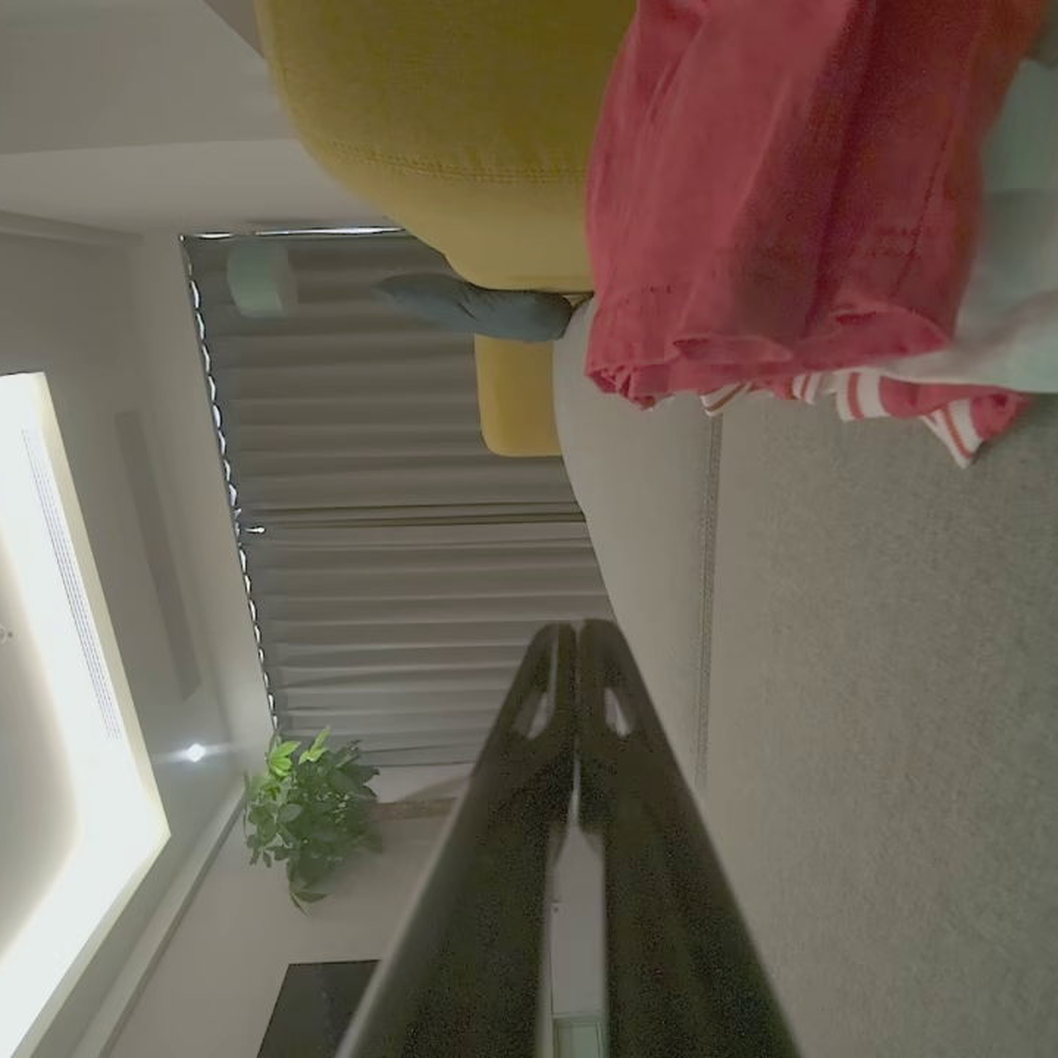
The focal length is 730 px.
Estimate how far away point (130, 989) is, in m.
2.848
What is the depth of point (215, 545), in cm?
387.1
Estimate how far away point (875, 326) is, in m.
0.153
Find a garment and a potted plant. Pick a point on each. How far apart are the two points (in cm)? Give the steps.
Garment: pixel (792, 191), depth ≈ 14.5 cm
Potted plant: pixel (309, 813), depth ≈ 348.2 cm
Gap across the image ≈ 175.7 cm
Depth gap = 348.2 - 14.5 = 333.7 cm
Straight-line distance = sqrt(gap across the image^2 + depth gap^2) = sqrt(175.7^2 + 333.7^2) = 377.1 cm
